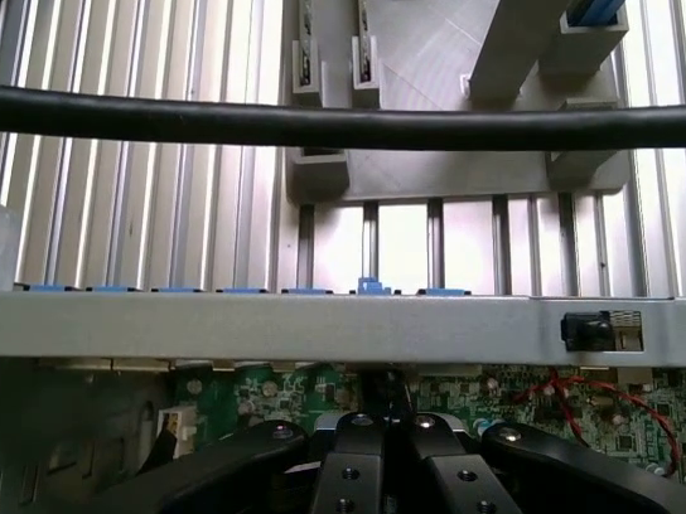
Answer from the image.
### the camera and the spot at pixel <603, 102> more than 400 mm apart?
no

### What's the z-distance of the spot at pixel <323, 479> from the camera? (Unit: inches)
The range from the camera to the spot at pixel <323, 479> is 3.5 in.

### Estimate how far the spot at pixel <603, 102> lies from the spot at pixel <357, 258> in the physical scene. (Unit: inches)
The straight-line distance between the spot at pixel <357, 258> and the spot at pixel <603, 102> is 6.3 in.

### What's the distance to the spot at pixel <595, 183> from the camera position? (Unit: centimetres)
The spot at pixel <595, 183> is at a depth of 29.9 cm.

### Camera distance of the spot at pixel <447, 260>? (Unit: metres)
The z-distance from the camera to the spot at pixel <447, 260> is 0.300 m.

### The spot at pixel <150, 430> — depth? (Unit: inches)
In camera coordinates, the spot at pixel <150, 430> has a depth of 10.2 in.

